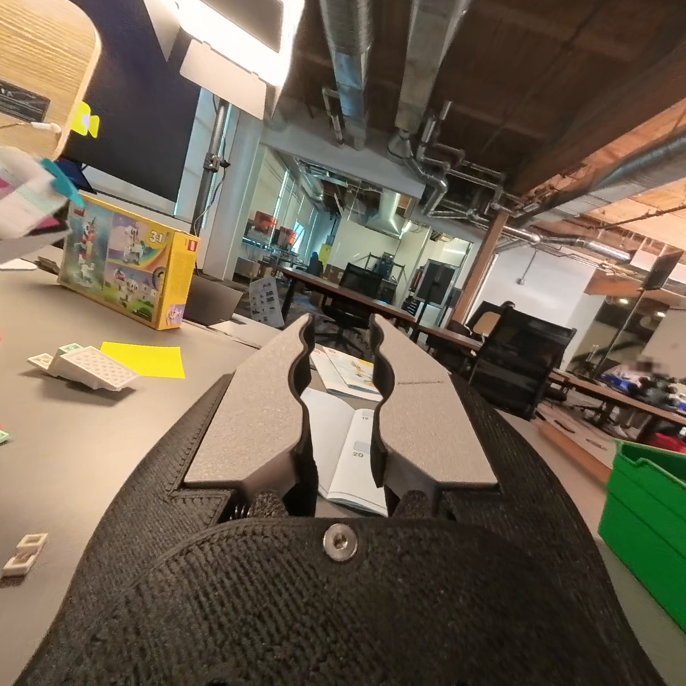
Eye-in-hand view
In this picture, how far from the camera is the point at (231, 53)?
Relative to the camera, the point at (231, 53) sits at a depth of 61 cm.
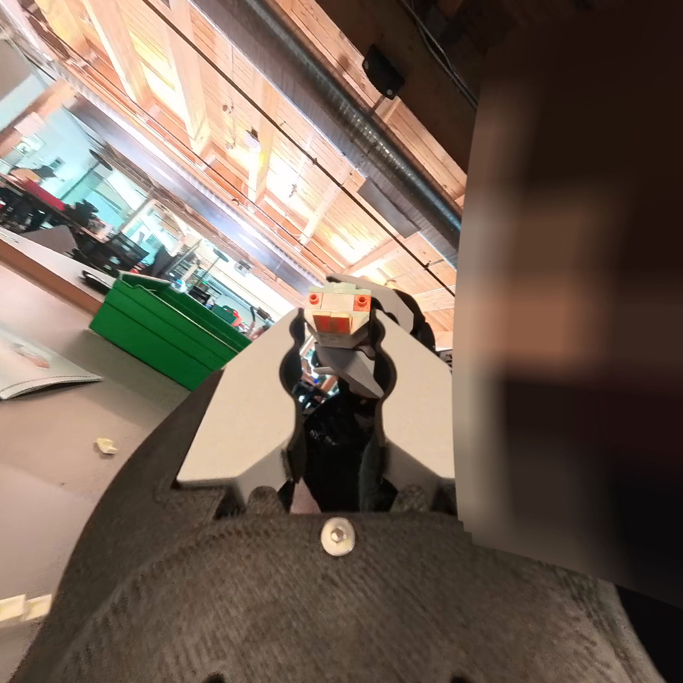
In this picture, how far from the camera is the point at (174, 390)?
Relative to the camera, the point at (174, 390) sits at a depth of 44 cm.
